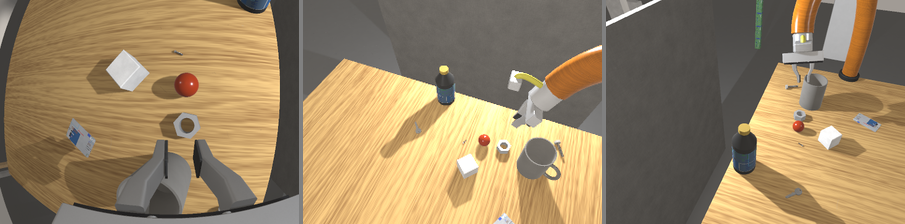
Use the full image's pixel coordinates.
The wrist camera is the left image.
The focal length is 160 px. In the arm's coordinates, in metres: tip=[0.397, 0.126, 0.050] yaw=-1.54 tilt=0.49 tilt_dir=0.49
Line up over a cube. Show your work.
Cube: at (127, 71)
Where the gripper would land: (193, 130)
Offset right in the picture ≈ -0.103 m
Offset up in the picture ≈ 0.093 m
Picture right, in the arm's axes = (cos(yaw), sin(yaw)) = (cos(-1.54), sin(-1.54)) = (0.031, -1.000)
Picture up, in the arm's axes = (-sin(yaw), cos(yaw)) = (1.000, 0.031)
Move = offset right × picture right + offset up × picture up = -0.103 × (0.031, -1.000) + 0.093 × (1.000, 0.031) = (0.090, 0.106) m
New position = tip + move = (0.397, 0.126) + (0.090, 0.106) = (0.487, 0.232) m
Length of the move = √(0.090² + 0.106²) = 0.139 m
Lined up before moving (within 0.02 m)? 0.139 ≥ 0.02, so no
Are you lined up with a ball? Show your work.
Ball: at (186, 84)
Where the gripper would land: (193, 130)
Offset right in the picture ≈ -0.009 m
Offset up in the picture ≈ 0.069 m
Picture right, in the arm's axes = (cos(yaw), sin(yaw)) = (cos(-1.54), sin(-1.54)) = (0.031, -1.000)
Picture up, in the arm's axes = (-sin(yaw), cos(yaw)) = (1.000, 0.031)
Move = offset right × picture right + offset up × picture up = -0.009 × (0.031, -1.000) + 0.069 × (1.000, 0.031) = (0.069, 0.011) m
New position = tip + move = (0.397, 0.126) + (0.069, 0.011) = (0.466, 0.137) m
Length of the move = √(0.069² + 0.011²) = 0.070 m
Lined up (within 0.02 m)? 0.070 ≥ 0.02, so no
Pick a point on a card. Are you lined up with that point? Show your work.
Card: at (80, 138)
Where the gripper would land: (193, 130)
Offset right in the picture ≈ -0.252 m
Offset up in the picture ≈ -0.036 m
Picture right, in the arm's axes = (cos(yaw), sin(yaw)) = (cos(-1.54), sin(-1.54)) = (0.031, -1.000)
Picture up, in the arm's axes = (-sin(yaw), cos(yaw)) = (1.000, 0.031)
Move = offset right × picture right + offset up × picture up = -0.252 × (0.031, -1.000) + (-0.036) × (1.000, 0.031) = (-0.044, 0.251) m
New position = tip + move = (0.397, 0.126) + (-0.044, 0.251) = (0.353, 0.377) m
Length of the move = √((-0.044)² + 0.251²) = 0.255 m
Lined up (within 0.02 m)? 0.255 ≥ 0.02, so no
